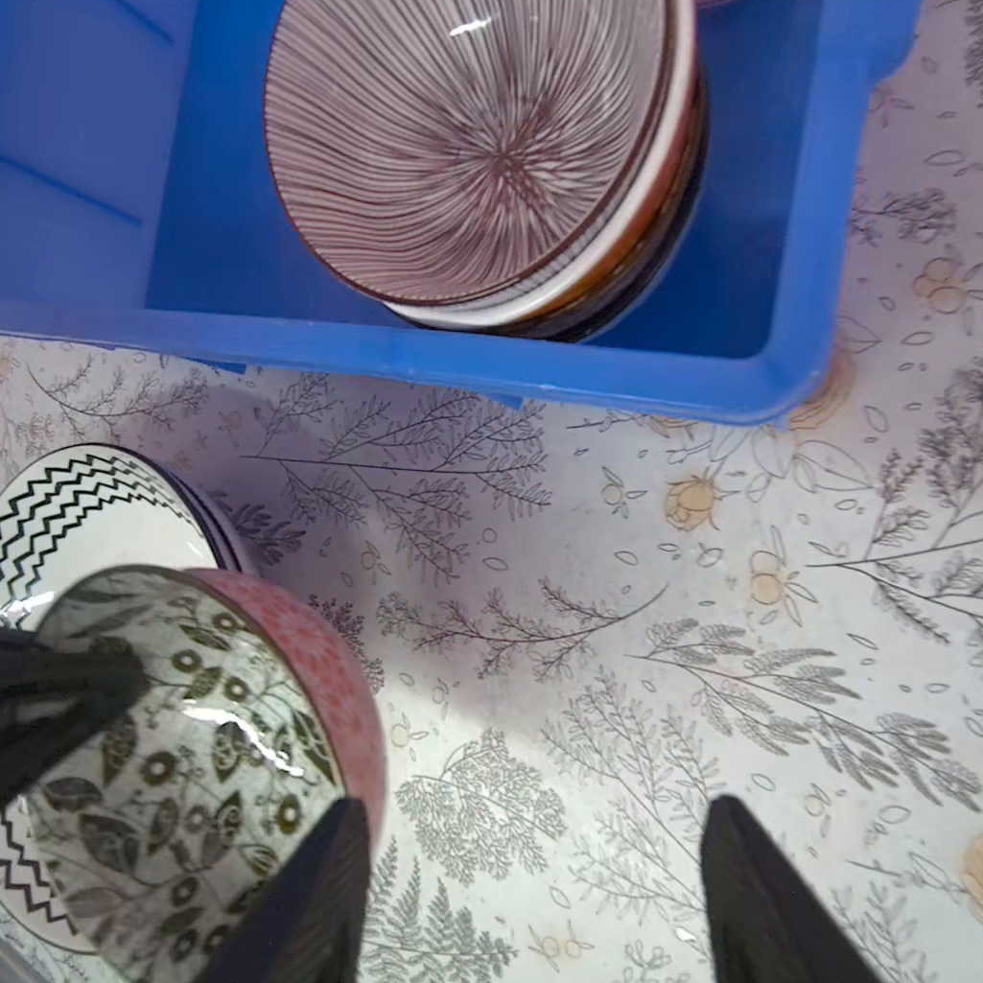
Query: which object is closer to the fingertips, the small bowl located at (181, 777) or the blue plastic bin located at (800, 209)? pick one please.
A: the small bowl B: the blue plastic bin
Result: B
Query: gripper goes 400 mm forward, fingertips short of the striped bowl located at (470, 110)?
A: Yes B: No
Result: B
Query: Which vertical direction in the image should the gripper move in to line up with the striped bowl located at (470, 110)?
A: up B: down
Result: A
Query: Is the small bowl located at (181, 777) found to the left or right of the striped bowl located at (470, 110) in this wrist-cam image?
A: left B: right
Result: A
